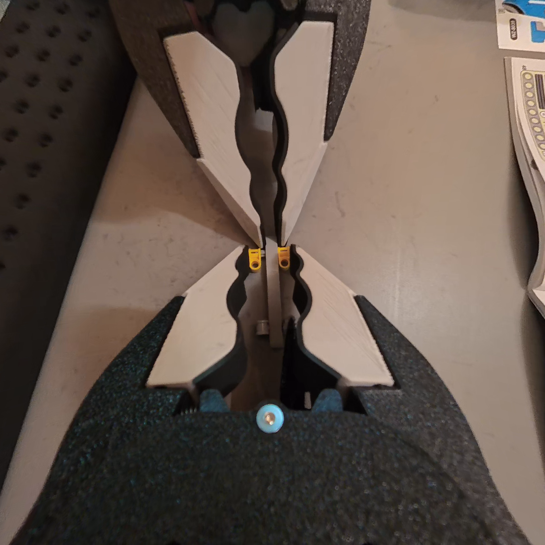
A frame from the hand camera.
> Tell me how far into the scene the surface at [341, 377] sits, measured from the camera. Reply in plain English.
Roughly 6.4cm from the viewpoint.
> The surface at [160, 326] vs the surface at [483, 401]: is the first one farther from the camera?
no
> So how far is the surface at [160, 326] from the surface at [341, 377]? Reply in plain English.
I'd say 6.1cm.
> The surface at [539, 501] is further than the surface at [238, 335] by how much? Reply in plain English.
Approximately 5.0cm.
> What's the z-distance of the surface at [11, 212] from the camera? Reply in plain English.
Roughly 13.9cm.
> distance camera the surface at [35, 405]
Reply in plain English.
Around 13.8cm.
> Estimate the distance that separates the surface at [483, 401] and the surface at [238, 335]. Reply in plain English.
approx 16.0cm
